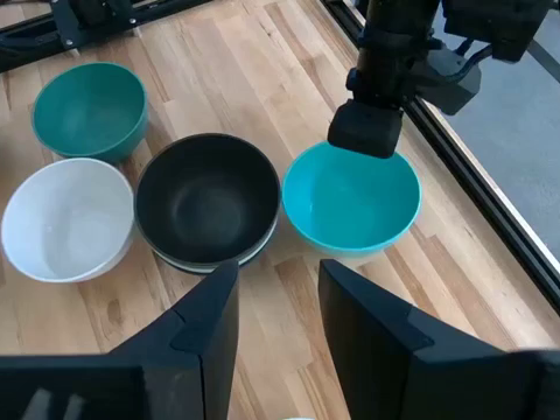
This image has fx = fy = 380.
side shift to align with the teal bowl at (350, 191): 11.5 cm right
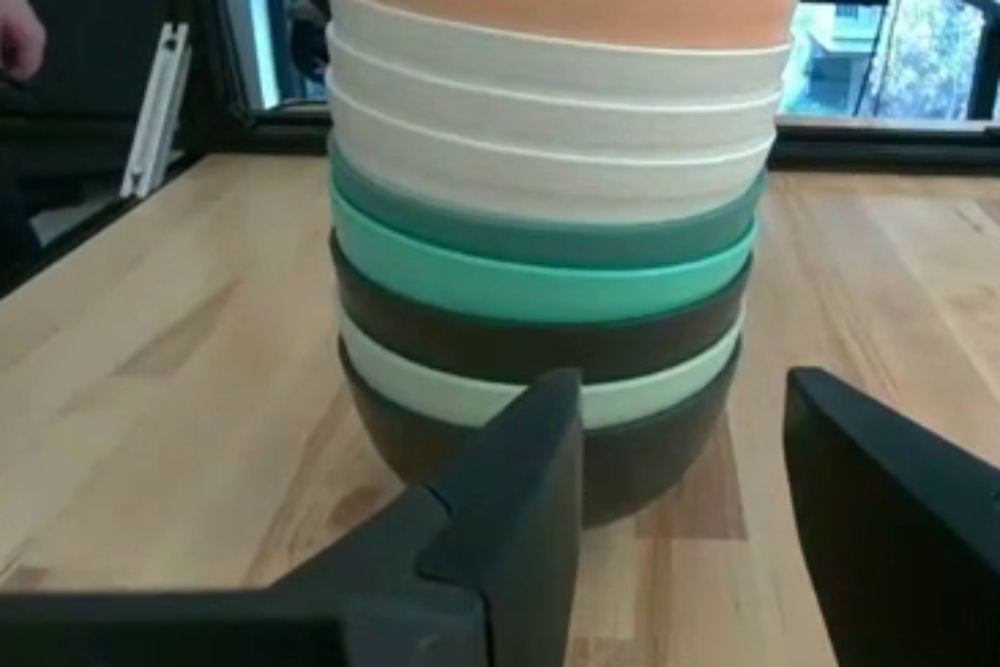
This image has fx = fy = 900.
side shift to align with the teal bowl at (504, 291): 4.0 cm left
